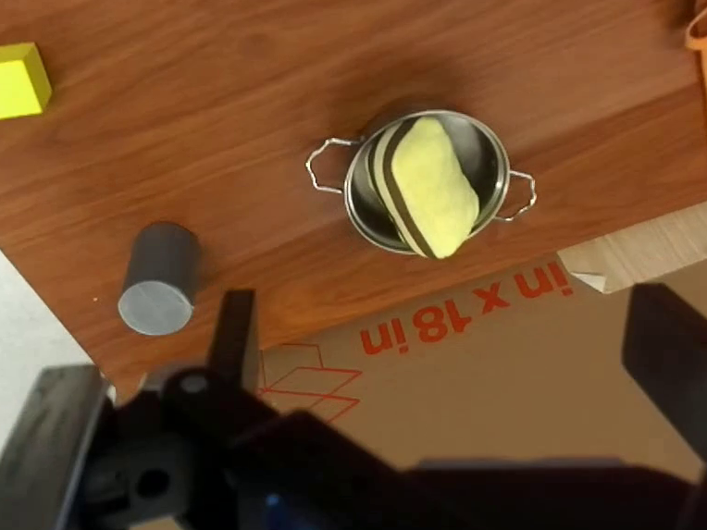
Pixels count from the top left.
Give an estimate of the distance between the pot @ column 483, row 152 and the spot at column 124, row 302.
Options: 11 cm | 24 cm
24 cm
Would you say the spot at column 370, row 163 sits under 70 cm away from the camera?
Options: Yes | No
Yes
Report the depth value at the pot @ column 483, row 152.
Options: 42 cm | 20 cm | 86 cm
42 cm
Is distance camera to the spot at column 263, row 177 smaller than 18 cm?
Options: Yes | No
No
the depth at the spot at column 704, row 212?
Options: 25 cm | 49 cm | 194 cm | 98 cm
49 cm
